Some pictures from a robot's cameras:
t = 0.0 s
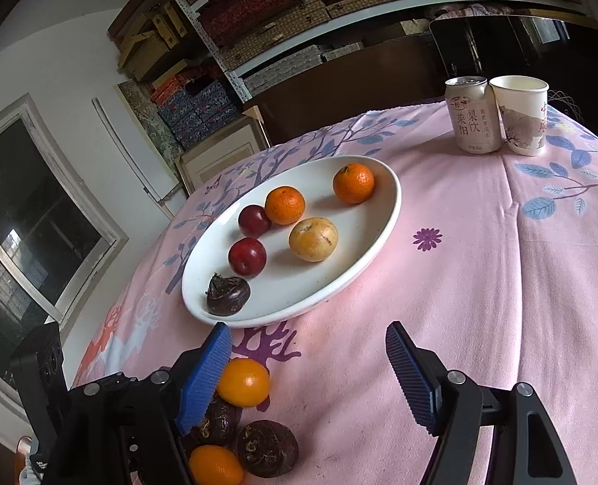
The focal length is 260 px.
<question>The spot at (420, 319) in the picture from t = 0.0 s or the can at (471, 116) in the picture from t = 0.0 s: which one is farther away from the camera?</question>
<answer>can at (471, 116) in the picture from t = 0.0 s</answer>
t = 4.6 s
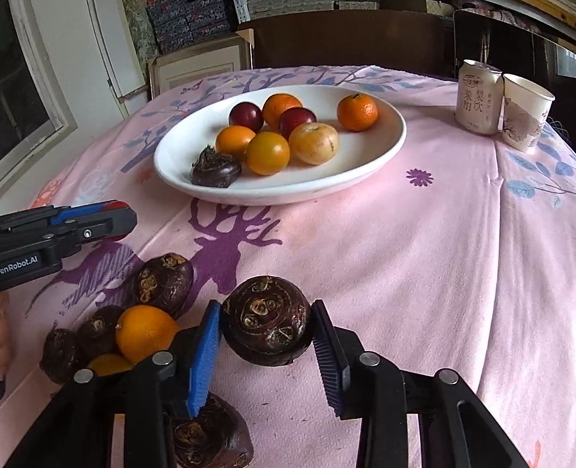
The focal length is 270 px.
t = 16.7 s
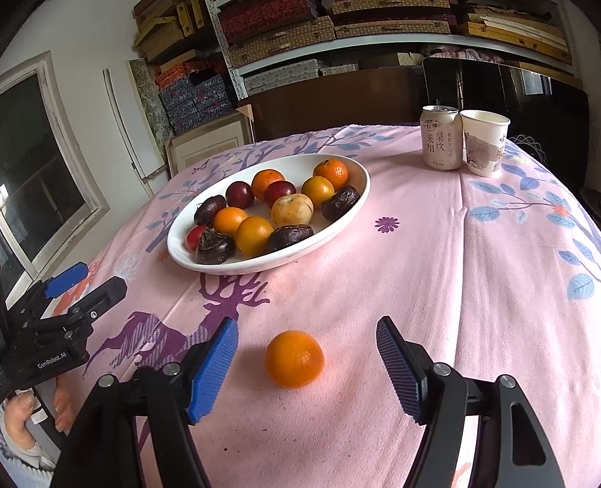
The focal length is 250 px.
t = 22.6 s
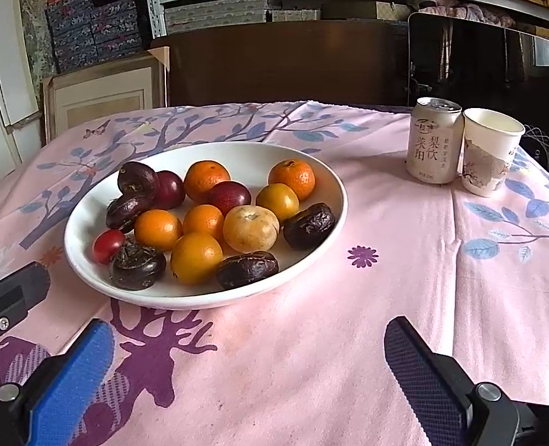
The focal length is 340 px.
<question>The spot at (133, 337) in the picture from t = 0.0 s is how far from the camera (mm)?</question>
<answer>311</answer>
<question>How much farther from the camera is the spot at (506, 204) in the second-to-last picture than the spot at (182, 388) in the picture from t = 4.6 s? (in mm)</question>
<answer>140</answer>
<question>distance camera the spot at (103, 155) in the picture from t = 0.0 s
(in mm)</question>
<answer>1074</answer>
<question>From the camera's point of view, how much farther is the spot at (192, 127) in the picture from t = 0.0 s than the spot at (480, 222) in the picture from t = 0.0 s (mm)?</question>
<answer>1208</answer>
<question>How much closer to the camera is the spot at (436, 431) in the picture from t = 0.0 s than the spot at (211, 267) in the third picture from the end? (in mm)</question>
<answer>130</answer>
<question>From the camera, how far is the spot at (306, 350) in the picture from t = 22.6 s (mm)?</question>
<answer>205</answer>
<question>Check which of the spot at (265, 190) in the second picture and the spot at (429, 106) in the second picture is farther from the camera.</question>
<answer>spot at (429, 106) in the second picture</answer>
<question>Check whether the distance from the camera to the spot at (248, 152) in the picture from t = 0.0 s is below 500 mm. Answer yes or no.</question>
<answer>no</answer>
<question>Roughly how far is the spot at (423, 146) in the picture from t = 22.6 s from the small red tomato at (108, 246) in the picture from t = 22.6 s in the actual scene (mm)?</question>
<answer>330</answer>
